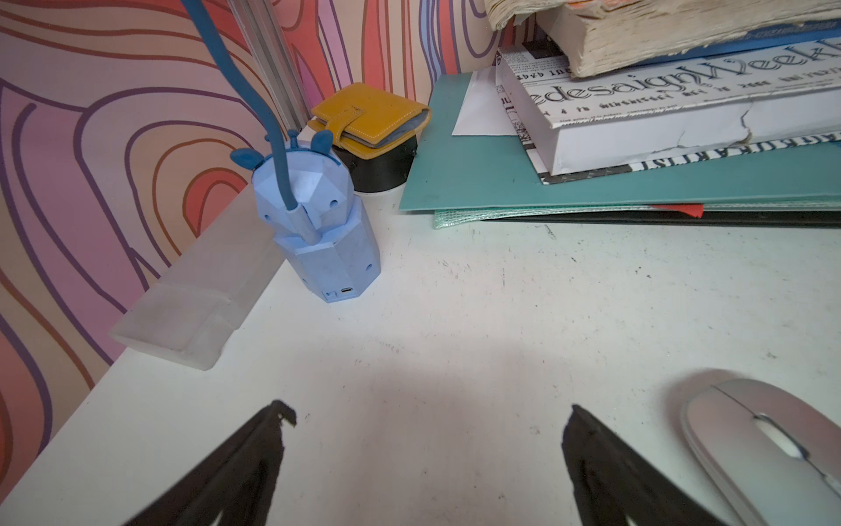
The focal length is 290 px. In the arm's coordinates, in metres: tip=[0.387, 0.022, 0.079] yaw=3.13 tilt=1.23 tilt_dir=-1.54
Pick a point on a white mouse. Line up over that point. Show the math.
White mouse: pixel (766, 446)
Where the gripper would land: (439, 472)
Error right in the picture ≈ 0.142 m
Error up in the picture ≈ 0.003 m
Picture right, in the arm's axes = (cos(yaw), sin(yaw)) = (cos(3.13), sin(3.13)) = (-1.000, 0.012)
Picture up, in the arm's axes = (-sin(yaw), cos(yaw)) = (-0.012, -1.000)
Move = error right × picture right + error up × picture up = 0.142 × (-1.000, 0.012) + 0.003 × (-0.012, -1.000) = (-0.142, -0.001) m
Goal = tip + move = (0.387, 0.022) + (-0.142, -0.001) = (0.245, 0.021) m
Distance to move = √((-0.142)² + (-0.001)²) = 0.142 m
Lined up before the move (within 0.02 m)? 0.142 ≥ 0.02, so no
